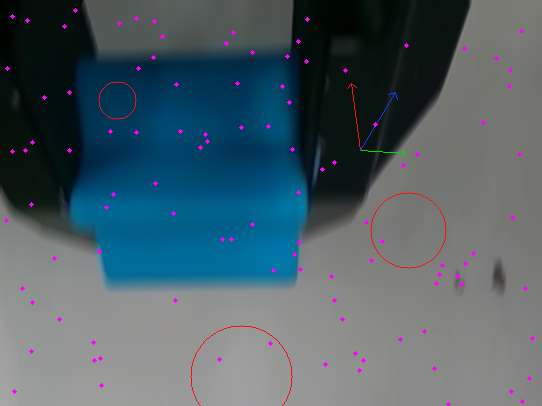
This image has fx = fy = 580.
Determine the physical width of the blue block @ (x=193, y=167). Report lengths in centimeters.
2.8 cm
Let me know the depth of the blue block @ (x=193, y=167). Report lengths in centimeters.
7.1 cm
